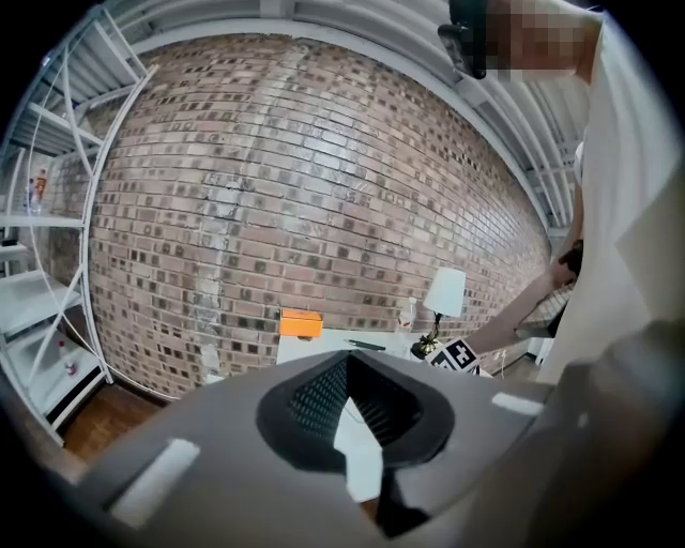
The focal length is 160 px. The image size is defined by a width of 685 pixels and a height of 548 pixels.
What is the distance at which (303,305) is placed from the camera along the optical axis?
628 mm

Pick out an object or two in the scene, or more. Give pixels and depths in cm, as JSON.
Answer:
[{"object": "white-shaded lamp", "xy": [446, 292], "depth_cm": 60.7}, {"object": "orange box", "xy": [301, 322], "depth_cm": 54.8}]

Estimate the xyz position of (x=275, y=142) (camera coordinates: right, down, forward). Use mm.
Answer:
(-270, -506, 507)

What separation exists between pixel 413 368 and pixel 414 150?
0.966 m

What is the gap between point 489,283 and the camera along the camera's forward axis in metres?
1.018

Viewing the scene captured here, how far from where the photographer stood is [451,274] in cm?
61.3

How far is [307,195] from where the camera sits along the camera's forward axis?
1.887 feet

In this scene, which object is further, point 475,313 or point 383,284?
point 475,313

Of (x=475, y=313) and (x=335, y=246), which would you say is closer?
(x=335, y=246)

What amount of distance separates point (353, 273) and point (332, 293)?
0.123 meters

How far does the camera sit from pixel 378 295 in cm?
72.2

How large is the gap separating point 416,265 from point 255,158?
85.1 centimetres

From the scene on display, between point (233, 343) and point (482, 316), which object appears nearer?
point (233, 343)

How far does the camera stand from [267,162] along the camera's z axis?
0.512 metres

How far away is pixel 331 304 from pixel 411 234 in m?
0.495

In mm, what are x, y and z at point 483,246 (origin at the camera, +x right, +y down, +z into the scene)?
(983, -177, 933)

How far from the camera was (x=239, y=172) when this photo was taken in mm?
489

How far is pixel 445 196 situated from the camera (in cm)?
77.3
